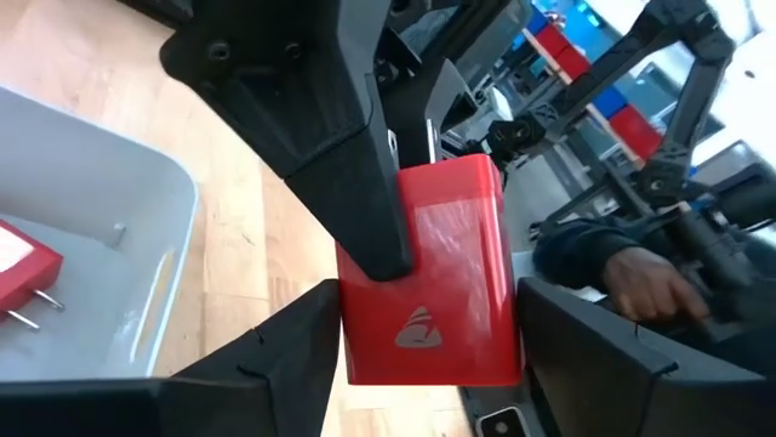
L/R offset to the red plug block at (30, 262) from the tips?
Answer: 0.176 m left
if the hand moves 0.1 m straight ahead, does it still fall short of the red plug block at (30, 262)
Answer: nope
